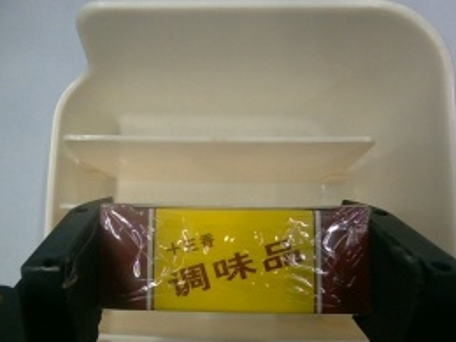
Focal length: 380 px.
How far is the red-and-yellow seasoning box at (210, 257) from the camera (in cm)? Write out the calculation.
Physical span: about 5.2 cm
Opposite edges: (102, 257), (367, 259)
Apparent span = sqrt((367 - 102)^2 + (259 - 257)^2) = 265 px
Distance from the camera = focal length * physical span / apparent span = 380 * 5.2 / 265 = 7.5 cm
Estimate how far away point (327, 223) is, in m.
0.073
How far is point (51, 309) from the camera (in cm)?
6.3
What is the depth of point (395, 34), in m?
0.126
